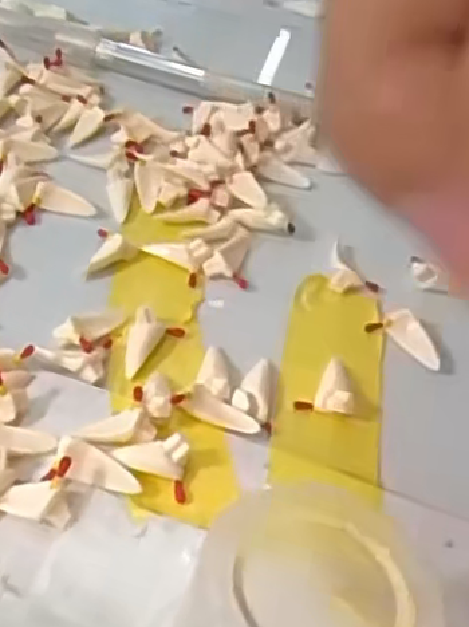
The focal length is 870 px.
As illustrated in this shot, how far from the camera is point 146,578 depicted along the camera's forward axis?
0.136 meters

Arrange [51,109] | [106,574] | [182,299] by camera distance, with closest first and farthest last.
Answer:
[106,574], [182,299], [51,109]

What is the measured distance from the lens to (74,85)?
0.776 feet

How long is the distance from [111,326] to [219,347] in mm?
22

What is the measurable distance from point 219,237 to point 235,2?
0.132m

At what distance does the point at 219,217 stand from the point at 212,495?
0.077m

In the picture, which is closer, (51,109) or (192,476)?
(192,476)

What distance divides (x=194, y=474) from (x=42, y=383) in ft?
0.113

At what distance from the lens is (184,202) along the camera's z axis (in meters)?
0.210

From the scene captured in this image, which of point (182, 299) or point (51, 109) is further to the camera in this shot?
point (51, 109)

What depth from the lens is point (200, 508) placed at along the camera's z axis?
0.491ft

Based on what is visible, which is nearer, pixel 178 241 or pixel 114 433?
pixel 114 433

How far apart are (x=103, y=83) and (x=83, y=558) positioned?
15.1 centimetres

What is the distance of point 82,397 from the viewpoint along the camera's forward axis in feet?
0.539

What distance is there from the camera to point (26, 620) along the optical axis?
0.425 feet

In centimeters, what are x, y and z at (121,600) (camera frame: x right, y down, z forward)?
(-1.7, 4.2, 13.3)

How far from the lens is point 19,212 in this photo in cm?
19.8

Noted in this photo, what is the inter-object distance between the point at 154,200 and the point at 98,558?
9.7cm

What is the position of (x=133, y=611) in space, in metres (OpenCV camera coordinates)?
(-0.015, 0.043, 0.132)

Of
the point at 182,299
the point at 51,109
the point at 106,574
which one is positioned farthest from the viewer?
the point at 51,109

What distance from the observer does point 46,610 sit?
0.131 metres

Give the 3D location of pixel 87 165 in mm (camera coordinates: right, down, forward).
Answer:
(-37, -38, 216)

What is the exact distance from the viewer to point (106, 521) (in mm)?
143
